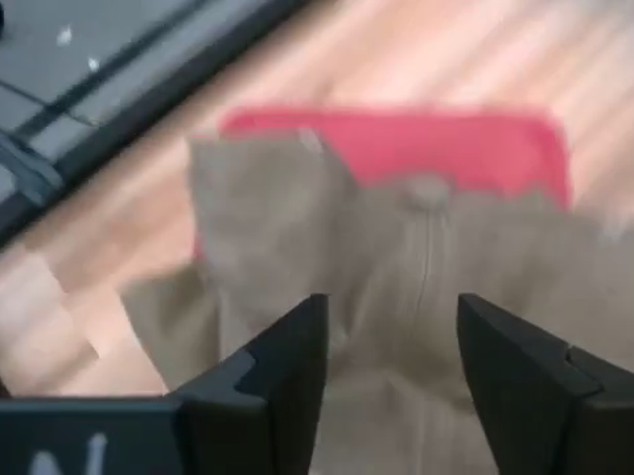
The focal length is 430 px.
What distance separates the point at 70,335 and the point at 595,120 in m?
0.38

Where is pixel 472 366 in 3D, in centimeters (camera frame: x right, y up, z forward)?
(3.4, -2.8, 9.1)

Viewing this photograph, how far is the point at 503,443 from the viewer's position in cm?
7.7

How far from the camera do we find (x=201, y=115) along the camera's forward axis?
0.33m

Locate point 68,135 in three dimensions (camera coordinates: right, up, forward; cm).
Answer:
(-17.8, 7.3, 32.3)

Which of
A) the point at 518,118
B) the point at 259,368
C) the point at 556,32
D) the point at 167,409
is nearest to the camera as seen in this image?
the point at 167,409

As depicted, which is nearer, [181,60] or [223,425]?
[223,425]

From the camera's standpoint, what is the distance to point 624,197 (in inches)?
10.20

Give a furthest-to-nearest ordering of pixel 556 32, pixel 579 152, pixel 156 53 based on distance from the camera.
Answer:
pixel 156 53
pixel 556 32
pixel 579 152

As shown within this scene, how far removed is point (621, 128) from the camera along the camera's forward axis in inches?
10.75

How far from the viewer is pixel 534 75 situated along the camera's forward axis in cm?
29.5

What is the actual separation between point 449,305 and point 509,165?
93 millimetres

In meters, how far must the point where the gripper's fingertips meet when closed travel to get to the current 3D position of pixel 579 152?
0.24

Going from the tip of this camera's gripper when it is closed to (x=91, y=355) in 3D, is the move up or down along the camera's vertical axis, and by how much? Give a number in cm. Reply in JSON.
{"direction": "down", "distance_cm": 5.5}

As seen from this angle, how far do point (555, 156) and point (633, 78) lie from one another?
0.452ft

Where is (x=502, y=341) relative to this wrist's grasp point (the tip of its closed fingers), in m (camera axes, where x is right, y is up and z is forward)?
(0.014, 0.001, -0.032)

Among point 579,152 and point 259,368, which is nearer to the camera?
point 259,368

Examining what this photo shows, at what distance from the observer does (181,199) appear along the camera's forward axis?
1.008ft

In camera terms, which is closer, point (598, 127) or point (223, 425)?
point (223, 425)

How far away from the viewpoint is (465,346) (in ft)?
0.31

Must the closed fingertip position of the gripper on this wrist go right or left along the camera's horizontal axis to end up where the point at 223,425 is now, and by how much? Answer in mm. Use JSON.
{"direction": "left", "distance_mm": 30}

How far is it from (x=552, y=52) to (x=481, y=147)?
133 millimetres

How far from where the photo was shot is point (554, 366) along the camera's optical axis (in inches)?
2.49

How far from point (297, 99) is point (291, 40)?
5.5 cm

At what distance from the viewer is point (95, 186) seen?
32.0 cm

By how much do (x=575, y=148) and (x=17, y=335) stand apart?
0.39m

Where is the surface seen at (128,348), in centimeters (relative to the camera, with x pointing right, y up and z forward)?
(-11.8, -7.1, 28.0)
